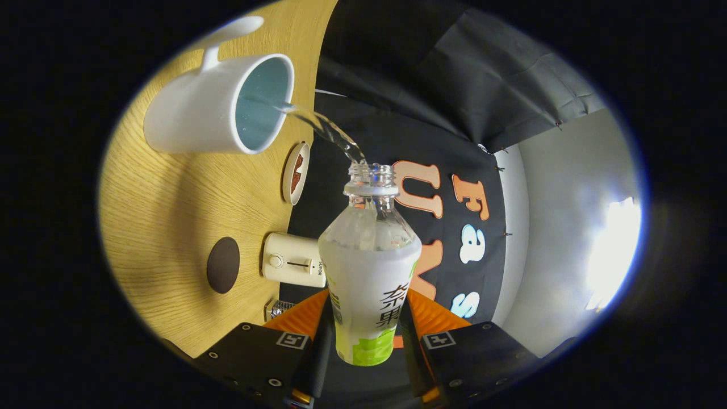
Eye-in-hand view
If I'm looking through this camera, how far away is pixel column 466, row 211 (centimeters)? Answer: Around 90.2 cm
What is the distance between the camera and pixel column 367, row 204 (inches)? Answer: Around 3.7 in
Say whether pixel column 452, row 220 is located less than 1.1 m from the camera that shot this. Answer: Yes
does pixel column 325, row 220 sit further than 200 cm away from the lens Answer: No
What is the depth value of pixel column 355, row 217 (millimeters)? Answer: Around 95 mm
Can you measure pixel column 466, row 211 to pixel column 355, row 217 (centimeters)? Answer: Around 96.6 cm
